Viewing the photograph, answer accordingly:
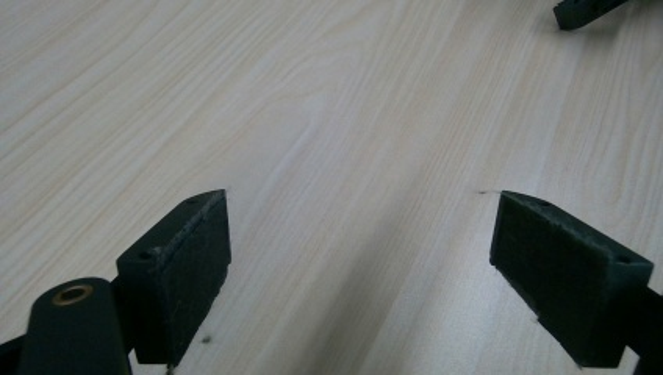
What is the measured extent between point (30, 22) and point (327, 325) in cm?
26.8

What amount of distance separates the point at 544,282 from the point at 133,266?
88mm

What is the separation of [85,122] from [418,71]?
0.643ft

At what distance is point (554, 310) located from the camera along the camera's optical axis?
0.076 meters

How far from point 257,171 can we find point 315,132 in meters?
0.039

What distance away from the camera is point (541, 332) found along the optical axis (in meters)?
0.148

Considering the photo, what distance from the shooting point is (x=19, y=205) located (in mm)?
167

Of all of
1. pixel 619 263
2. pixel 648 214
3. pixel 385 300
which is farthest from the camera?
pixel 648 214

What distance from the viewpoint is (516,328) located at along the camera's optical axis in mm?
149

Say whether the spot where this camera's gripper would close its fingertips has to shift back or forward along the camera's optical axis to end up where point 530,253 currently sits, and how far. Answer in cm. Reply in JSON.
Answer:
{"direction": "back", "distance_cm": 3.1}

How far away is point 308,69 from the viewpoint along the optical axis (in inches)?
8.19

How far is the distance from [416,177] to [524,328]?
3.32 inches

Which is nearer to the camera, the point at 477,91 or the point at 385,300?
the point at 385,300

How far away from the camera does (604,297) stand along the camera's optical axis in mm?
65

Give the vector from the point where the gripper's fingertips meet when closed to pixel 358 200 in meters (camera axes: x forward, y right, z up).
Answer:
(0.059, 0.004, 0.001)

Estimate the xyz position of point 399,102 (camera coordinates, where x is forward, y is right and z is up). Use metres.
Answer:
(0.199, 0.040, 0.050)

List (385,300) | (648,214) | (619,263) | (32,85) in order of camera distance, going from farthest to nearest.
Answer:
(32,85) → (648,214) → (385,300) → (619,263)

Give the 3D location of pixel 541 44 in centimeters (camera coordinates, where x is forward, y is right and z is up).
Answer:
(22.4, 14.0, 9.5)

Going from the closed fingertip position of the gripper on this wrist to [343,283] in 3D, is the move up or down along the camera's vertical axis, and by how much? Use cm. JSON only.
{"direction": "down", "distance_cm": 3.6}

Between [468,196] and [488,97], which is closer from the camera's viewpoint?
[468,196]

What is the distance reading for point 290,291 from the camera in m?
0.152

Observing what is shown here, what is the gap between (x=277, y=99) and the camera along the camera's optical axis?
0.648 ft

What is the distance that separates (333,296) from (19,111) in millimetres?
203

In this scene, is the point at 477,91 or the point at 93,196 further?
the point at 477,91

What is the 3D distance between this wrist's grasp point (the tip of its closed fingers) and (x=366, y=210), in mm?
57

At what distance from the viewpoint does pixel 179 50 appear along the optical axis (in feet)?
0.698

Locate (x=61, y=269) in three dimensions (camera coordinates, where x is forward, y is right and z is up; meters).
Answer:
(0.154, -0.123, -0.037)
